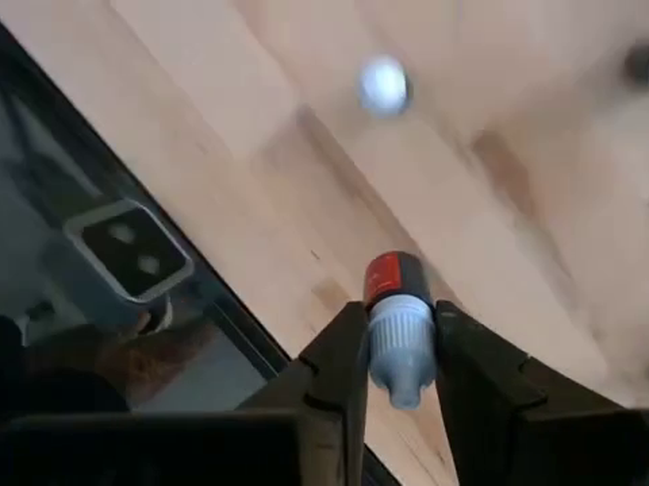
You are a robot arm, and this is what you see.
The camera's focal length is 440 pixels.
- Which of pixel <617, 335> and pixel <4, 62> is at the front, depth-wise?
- pixel <617, 335>
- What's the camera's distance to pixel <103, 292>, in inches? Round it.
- 7 in
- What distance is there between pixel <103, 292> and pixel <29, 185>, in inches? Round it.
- 4 in
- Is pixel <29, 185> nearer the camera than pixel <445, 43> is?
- no
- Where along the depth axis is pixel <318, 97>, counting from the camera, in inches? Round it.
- 8 in
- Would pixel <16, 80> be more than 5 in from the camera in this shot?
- yes
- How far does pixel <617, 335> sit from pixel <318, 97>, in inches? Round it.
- 7 in
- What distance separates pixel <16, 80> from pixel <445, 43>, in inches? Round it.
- 8 in
